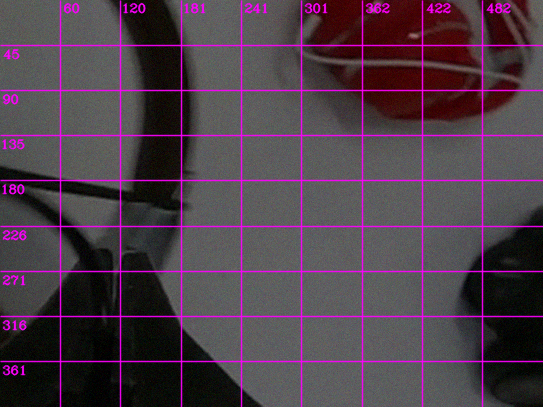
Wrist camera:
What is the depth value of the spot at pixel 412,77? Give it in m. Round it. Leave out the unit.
0.50
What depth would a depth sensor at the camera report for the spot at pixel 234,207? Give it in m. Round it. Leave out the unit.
0.50
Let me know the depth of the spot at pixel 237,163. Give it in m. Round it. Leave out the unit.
0.50
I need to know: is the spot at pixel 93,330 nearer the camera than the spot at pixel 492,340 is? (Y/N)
Y.
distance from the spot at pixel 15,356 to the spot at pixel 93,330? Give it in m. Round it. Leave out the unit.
0.01
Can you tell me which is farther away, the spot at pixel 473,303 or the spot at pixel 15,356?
spot at pixel 473,303
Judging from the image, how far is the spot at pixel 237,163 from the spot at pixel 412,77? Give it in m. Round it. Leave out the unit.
0.12
